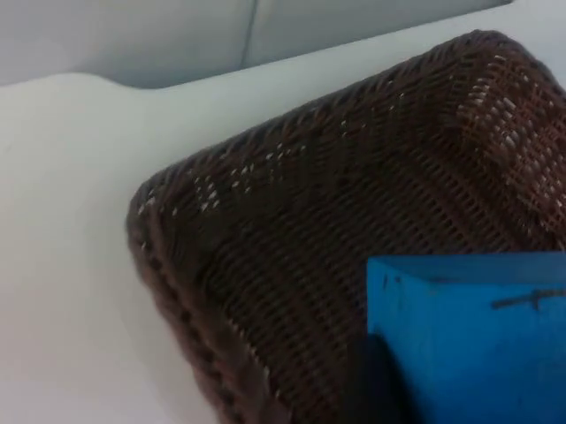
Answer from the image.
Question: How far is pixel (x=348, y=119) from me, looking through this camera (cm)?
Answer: Its depth is about 32.5cm.

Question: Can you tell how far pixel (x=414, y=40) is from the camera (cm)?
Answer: Depth: 45.1cm.

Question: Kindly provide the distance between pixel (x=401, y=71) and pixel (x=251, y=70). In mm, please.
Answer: approx 118mm

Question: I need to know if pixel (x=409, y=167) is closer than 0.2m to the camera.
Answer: No

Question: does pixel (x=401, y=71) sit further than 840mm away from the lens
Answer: No

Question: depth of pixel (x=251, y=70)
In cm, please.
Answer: Roughly 40.3cm from the viewpoint.

